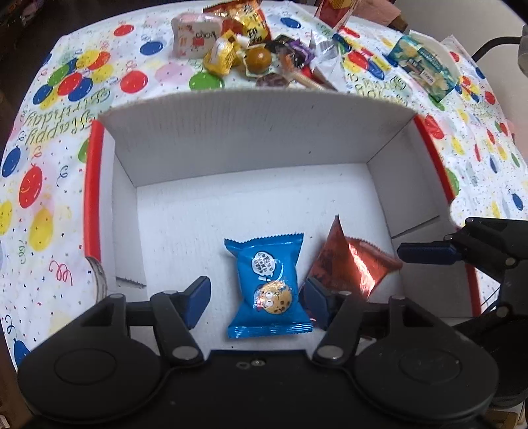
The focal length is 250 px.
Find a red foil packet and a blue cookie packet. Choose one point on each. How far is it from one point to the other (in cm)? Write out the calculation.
Red foil packet: at (350, 267), depth ≈ 19.8 cm
Blue cookie packet: at (269, 284), depth ≈ 18.9 cm
Difference across the image ≈ 7.0 cm
Depth difference = 19.8 - 18.9 = 0.9 cm
Straight-line distance = √(difference across the image² + depth difference²) = √(7.0² + 0.9²) = 7.1 cm
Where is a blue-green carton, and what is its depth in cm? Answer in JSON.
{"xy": [422, 66], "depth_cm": 35.7}
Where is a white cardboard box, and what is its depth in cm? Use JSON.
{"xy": [257, 132], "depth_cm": 19.4}
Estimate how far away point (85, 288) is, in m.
0.185
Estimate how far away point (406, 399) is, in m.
0.037
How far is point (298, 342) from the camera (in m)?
0.211
